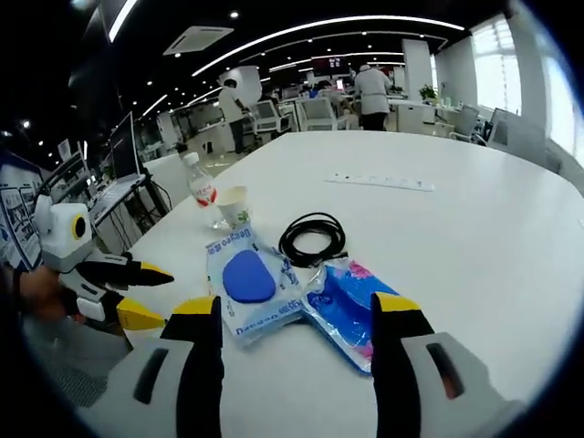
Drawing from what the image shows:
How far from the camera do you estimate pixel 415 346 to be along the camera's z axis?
0.051 metres

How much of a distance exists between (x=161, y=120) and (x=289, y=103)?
428.9cm

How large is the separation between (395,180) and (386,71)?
5659 mm

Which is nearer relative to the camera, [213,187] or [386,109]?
[213,187]

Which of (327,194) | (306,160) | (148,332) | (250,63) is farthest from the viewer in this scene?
(250,63)

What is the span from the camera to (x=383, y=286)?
214mm

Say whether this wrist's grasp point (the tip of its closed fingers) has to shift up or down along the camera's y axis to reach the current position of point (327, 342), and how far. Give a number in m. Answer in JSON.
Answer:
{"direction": "down", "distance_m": 0.091}

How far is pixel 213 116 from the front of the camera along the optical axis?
16.523 feet

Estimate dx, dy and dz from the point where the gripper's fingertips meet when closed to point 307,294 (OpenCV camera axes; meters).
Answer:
(0.003, 0.038, 0.090)

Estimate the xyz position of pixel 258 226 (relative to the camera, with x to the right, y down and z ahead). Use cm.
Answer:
(-7.5, 2.2, 39.7)

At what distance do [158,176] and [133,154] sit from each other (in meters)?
1.402

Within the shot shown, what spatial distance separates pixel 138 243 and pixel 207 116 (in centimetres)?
598.7

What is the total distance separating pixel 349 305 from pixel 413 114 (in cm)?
305.6

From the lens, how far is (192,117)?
4802 mm

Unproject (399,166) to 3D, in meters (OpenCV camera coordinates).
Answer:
(0.314, -0.150, 0.508)

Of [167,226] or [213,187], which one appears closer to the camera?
[213,187]

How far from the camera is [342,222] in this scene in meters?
0.357

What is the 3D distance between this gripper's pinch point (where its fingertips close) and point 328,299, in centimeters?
10.6

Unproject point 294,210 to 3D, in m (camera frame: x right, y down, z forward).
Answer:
(-0.001, -0.013, 0.421)

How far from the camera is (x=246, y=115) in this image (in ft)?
10.329

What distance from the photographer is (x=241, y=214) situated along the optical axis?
356mm

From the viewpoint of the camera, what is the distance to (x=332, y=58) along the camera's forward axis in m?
2.248

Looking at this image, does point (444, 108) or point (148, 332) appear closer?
point (148, 332)

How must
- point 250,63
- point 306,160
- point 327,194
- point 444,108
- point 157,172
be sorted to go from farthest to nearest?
point 250,63, point 444,108, point 157,172, point 306,160, point 327,194

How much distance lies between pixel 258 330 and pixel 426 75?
229.73 inches

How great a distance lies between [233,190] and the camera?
379mm

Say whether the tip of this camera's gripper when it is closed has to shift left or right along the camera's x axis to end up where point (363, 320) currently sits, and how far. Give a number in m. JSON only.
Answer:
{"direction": "right", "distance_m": 0.064}
